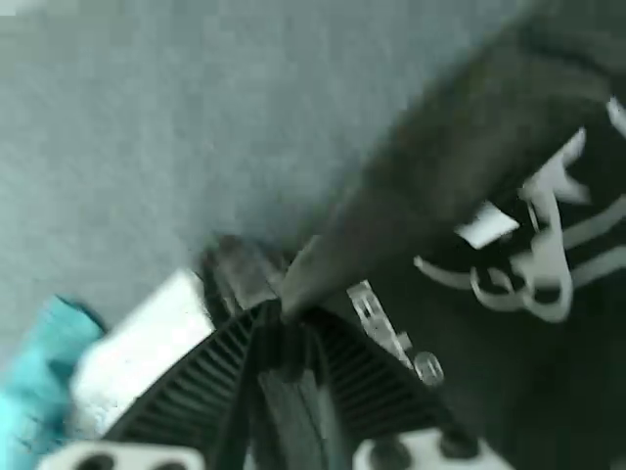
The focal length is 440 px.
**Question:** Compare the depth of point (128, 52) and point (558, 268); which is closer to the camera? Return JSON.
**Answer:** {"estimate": "point (558, 268)"}

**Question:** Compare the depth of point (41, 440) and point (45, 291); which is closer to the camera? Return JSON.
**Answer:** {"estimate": "point (41, 440)"}

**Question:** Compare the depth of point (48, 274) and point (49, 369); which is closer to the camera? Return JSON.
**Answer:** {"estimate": "point (49, 369)"}

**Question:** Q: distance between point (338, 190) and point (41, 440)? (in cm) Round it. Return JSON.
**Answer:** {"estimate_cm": 20}

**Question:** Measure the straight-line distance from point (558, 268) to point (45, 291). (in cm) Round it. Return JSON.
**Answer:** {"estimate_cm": 29}

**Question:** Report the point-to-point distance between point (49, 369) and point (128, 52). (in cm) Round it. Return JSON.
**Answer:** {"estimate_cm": 21}

